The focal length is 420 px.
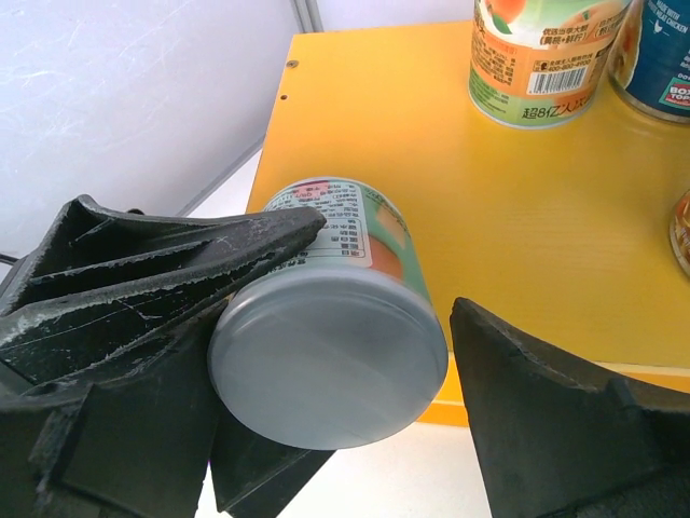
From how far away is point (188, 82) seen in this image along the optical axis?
0.647 m

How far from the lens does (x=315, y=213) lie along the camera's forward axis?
0.384 ft

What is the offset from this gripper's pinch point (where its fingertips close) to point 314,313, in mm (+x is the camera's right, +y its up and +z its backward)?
(-6, 4, 48)

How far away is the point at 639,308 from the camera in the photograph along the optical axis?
0.632 ft

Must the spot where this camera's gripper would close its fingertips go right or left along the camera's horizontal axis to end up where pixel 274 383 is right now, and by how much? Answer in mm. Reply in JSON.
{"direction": "left", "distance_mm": 18}

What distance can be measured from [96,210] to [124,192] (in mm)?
585

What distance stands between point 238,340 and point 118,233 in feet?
0.245

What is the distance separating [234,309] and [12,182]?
613 mm

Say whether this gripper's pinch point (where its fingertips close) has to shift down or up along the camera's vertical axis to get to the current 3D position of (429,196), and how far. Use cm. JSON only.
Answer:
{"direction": "up", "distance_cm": 5.2}

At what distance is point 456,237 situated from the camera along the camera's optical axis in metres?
0.225

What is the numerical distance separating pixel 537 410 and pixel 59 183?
2.256 ft

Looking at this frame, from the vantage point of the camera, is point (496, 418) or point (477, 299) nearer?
point (496, 418)

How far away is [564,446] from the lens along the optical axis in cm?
7.3

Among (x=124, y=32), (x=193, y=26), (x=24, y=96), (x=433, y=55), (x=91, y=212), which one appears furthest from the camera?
(x=193, y=26)

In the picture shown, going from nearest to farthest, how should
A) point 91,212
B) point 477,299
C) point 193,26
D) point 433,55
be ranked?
point 91,212 < point 477,299 < point 433,55 < point 193,26

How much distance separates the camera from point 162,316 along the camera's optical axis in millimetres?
103

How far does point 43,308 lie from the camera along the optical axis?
94 mm

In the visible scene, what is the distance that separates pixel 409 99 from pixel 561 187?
11.0 cm

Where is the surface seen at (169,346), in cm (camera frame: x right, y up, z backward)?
(-4.2, -2.1, -9.8)

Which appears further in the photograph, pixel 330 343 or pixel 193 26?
pixel 193 26

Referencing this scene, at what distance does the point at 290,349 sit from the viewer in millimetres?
106

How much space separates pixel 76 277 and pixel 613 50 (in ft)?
0.965

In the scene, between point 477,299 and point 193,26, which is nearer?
point 477,299

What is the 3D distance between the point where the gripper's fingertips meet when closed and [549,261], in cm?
12.0

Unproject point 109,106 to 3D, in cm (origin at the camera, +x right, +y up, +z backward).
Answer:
(-33.3, 21.2, -58.1)

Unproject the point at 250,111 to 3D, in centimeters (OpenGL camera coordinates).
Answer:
(-17.9, 26.8, -76.6)

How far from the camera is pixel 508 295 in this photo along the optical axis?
8.13 inches
